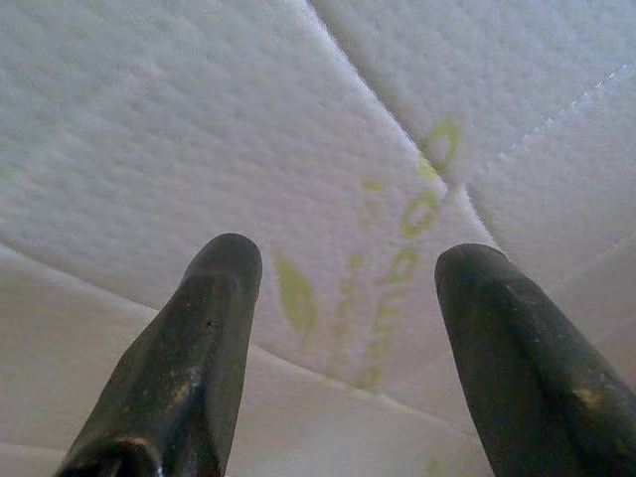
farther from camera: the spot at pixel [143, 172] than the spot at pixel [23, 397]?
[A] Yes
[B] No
[B]

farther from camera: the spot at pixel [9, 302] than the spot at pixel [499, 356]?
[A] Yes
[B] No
[A]

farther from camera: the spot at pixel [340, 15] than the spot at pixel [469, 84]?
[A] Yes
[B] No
[B]

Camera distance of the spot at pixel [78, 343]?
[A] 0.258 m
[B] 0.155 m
[B]

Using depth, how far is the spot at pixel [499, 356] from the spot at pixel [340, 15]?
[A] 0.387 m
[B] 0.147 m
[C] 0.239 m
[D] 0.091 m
[D]

